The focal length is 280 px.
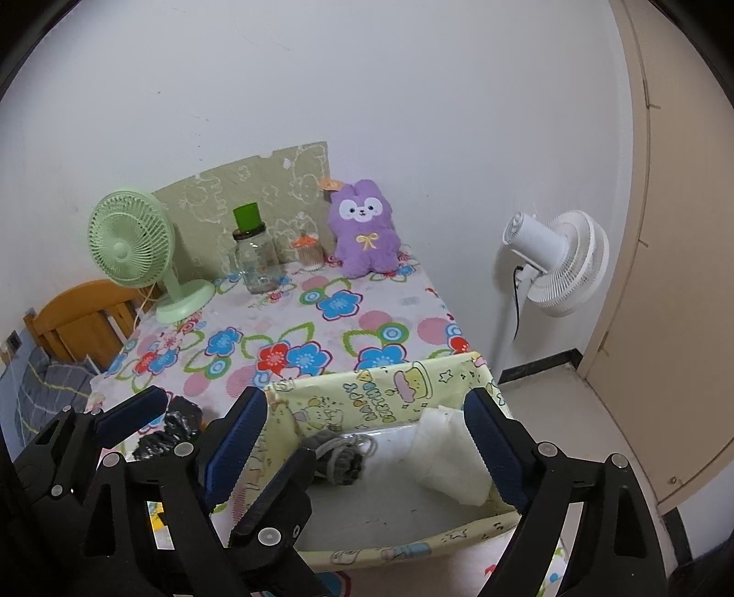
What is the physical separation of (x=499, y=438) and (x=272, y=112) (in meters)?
0.68

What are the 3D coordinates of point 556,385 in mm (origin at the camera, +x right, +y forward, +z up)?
(903, 1083, -333)

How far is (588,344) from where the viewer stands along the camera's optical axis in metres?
1.00

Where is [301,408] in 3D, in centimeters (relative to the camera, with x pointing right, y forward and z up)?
(-5.9, 24.9, -8.7)

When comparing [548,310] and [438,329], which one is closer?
[438,329]

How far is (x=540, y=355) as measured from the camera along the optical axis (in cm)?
109.9

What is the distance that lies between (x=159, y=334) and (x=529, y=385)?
54.67 inches

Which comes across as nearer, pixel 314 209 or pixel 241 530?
pixel 241 530

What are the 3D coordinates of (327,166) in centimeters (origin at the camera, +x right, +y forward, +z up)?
(-8.6, 57.9, 33.7)

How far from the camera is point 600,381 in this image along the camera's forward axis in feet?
3.08

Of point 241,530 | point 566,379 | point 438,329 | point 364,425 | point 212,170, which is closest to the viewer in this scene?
point 241,530

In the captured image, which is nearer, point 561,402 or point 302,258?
point 302,258

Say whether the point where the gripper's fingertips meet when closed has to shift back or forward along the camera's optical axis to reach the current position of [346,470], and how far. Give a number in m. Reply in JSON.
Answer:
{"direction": "forward", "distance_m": 0.088}

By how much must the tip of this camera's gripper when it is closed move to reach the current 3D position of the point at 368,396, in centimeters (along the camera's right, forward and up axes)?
(0.2, 11.6, -3.6)

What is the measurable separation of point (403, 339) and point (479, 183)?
1.633 feet

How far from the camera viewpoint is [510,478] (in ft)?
0.23

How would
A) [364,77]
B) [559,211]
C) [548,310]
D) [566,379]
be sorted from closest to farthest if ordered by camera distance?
[364,77] → [548,310] → [559,211] → [566,379]

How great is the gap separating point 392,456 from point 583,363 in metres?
1.31

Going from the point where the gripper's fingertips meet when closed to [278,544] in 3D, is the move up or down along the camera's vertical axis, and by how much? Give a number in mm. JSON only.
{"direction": "down", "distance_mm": 30}

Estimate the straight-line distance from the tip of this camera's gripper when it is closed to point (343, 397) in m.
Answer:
0.12

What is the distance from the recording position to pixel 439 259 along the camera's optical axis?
74.7 cm

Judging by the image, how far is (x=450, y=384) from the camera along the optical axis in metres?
0.25

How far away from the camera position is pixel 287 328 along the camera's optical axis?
0.47 meters

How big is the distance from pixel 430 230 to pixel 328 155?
1.038ft

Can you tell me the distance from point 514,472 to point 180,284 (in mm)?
849

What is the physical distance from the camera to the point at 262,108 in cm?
47.3

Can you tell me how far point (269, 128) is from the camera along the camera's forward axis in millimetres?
505
